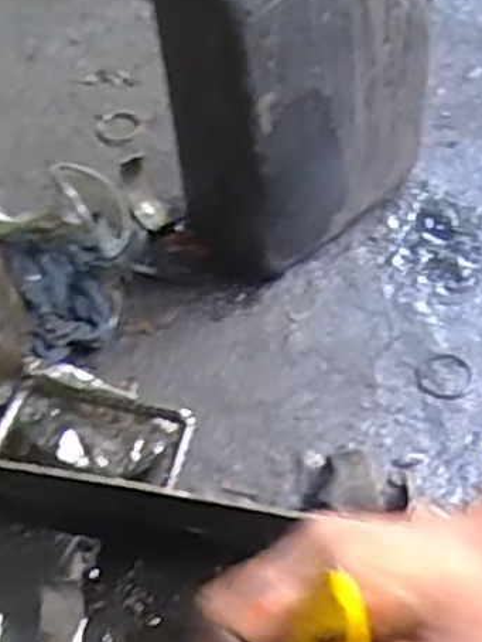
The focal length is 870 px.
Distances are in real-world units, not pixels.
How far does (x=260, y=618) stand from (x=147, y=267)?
47.4 cm

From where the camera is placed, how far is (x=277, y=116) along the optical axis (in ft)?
1.920

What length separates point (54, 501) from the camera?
1.859 feet

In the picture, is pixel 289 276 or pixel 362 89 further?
pixel 289 276

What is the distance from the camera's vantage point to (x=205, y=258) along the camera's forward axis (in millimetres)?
722

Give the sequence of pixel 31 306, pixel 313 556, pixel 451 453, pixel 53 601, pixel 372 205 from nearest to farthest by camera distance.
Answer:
pixel 313 556, pixel 53 601, pixel 451 453, pixel 31 306, pixel 372 205

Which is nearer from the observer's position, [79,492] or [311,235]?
[79,492]

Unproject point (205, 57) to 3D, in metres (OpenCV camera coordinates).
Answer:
(-0.023, -0.173, 0.573)

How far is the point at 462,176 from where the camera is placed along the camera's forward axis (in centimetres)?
77.1

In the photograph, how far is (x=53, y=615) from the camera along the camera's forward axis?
0.535 metres

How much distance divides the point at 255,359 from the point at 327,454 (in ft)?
0.330

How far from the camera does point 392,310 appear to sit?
0.684 meters

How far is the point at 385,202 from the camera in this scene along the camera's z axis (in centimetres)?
75.1

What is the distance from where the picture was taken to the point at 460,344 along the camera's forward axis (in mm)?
653

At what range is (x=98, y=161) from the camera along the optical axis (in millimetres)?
802

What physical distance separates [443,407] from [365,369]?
65mm

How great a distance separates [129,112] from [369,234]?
11.43 inches

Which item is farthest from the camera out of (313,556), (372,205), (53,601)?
(372,205)

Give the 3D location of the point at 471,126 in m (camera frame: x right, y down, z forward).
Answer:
(0.219, -0.184, 0.816)

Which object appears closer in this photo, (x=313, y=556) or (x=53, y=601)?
(x=313, y=556)

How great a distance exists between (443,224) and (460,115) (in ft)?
0.484

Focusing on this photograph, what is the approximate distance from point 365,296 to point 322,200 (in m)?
0.084

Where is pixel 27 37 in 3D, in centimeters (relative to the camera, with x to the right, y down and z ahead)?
(-23.1, -30.8, 95.5)
